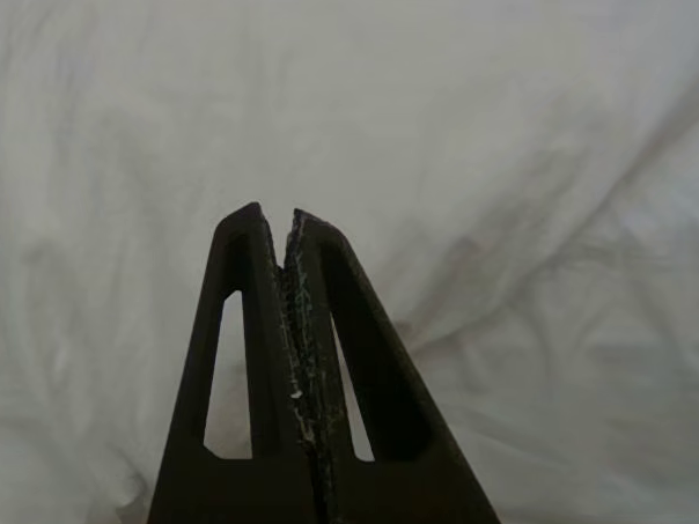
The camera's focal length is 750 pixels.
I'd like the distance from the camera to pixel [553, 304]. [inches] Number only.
14.3
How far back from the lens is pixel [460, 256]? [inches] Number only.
12.1
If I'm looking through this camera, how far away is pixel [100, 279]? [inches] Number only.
11.0
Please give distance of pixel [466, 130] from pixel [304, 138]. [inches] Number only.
2.6
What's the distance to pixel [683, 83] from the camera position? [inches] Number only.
13.4
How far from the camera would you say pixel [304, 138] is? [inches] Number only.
11.7
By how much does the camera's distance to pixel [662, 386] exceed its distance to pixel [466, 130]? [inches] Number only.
3.3
